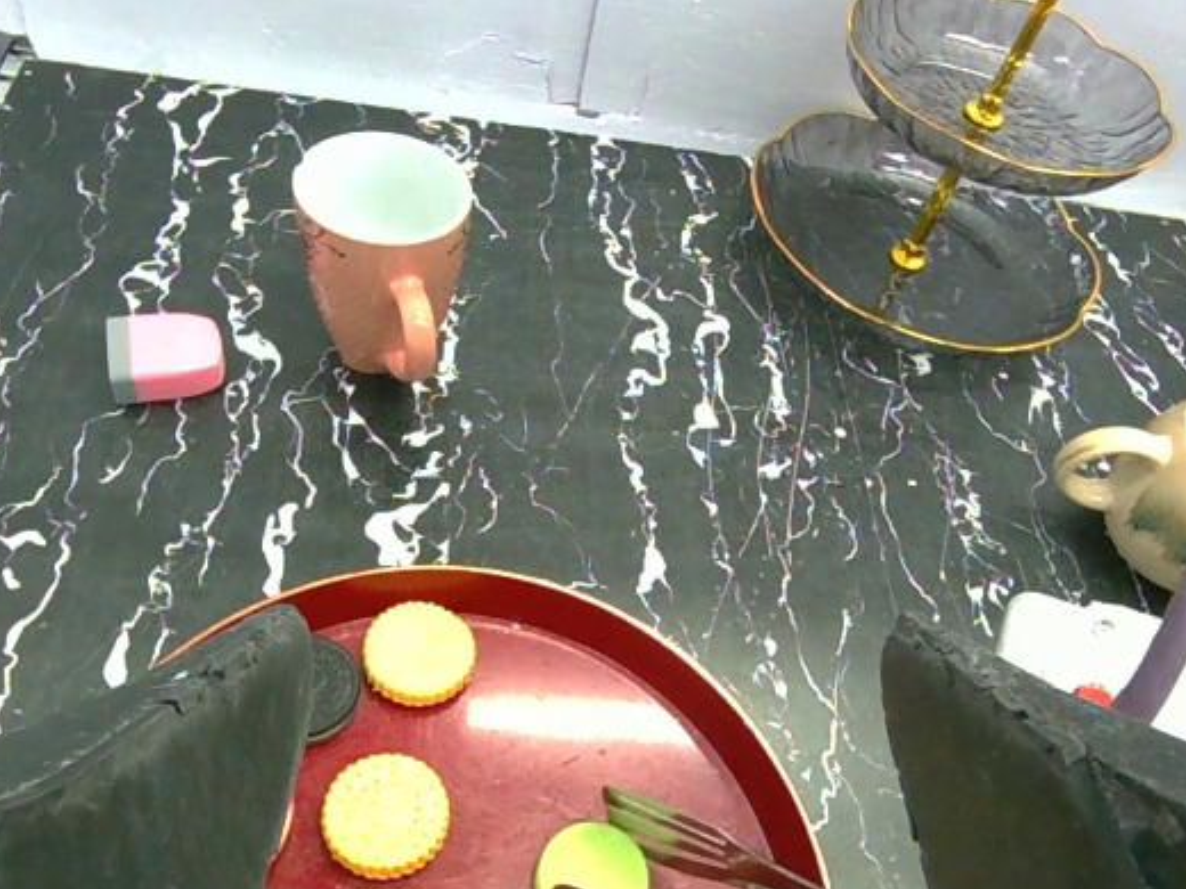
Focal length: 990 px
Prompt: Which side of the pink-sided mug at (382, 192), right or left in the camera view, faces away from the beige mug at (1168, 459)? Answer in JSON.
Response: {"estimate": "left"}

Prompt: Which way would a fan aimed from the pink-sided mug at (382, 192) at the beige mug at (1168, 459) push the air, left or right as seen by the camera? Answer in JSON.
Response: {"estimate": "right"}

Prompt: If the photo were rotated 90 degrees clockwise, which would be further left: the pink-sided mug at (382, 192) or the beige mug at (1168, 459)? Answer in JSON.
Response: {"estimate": "the beige mug"}

